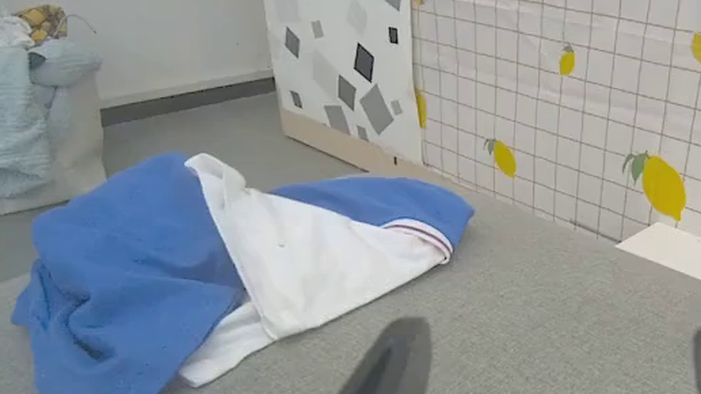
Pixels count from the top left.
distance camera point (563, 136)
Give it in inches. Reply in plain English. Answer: Looking through the camera, point (563, 136) is about 40.9 inches away.
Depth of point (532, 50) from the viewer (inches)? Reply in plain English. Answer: Seen from the camera, point (532, 50) lies at a depth of 41.2 inches.
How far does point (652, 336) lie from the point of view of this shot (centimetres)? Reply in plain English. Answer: Point (652, 336) is at a depth of 34.7 centimetres.
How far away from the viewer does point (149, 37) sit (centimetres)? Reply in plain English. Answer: The camera is separated from point (149, 37) by 195.6 centimetres.
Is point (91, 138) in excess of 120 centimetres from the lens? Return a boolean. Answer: True
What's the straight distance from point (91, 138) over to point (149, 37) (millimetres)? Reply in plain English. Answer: A straight line from point (91, 138) to point (149, 37) would be 467 millimetres long.
